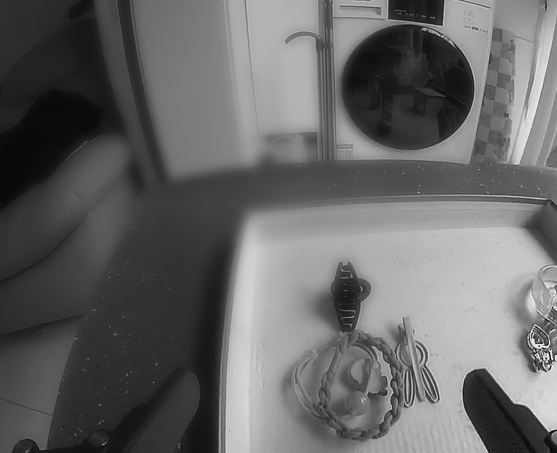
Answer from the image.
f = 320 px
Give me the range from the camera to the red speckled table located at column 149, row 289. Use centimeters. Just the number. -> 25.3
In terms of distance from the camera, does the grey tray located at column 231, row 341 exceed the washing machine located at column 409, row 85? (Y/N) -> N
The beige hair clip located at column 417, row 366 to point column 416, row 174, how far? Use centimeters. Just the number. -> 25.4
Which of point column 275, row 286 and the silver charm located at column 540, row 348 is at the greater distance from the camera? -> point column 275, row 286
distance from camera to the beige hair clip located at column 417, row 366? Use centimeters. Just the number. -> 15.6
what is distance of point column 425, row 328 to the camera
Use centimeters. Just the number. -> 17.9
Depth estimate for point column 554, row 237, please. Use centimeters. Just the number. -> 21.9
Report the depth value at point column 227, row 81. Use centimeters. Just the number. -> 78.5
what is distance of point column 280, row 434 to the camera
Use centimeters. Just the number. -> 14.2
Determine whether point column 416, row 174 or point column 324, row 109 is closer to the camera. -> point column 416, row 174
